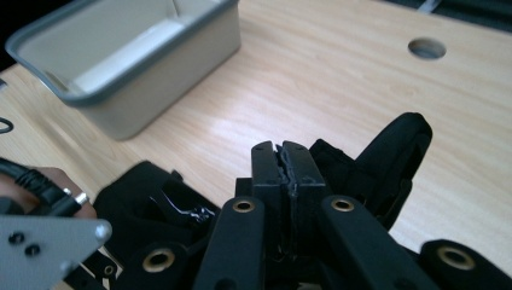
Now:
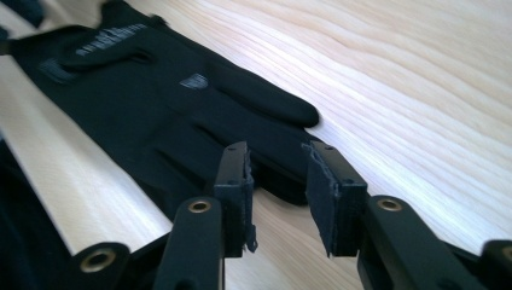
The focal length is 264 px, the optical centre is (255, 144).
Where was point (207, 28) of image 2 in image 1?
[198, 169]
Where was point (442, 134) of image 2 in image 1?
hidden
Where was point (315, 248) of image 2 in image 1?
out of view
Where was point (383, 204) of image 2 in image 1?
on the gripper
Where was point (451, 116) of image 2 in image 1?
hidden
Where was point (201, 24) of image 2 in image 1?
[194, 166]
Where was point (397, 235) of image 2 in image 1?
on the gripper
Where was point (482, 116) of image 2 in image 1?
hidden
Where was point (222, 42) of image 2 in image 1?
[211, 182]
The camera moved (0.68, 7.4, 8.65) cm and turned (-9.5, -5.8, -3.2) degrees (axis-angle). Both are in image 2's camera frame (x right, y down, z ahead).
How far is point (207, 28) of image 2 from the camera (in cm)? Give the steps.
In image 1: (198, 169)
Lens distortion: small
Without the rotation = (198, 169) rotated by (9.5, 5.8, 3.2) degrees = (225, 123)
Disparity in y = 123 - 28 = 95 px
Pixels from centre = 123 - 144 = -21 px
Depth = (focal length × move down - pixels from centre × move ahead) / disparity = (264 × 7.4 - (-21) × 8.65) / 95 = (1953.6 - (-181.65)) / 95 = 2135.25 / 95 = 22.5 cm
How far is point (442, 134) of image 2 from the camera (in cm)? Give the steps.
In image 1: hidden, so can't triangulate
Depth ≈ 15.6 cm
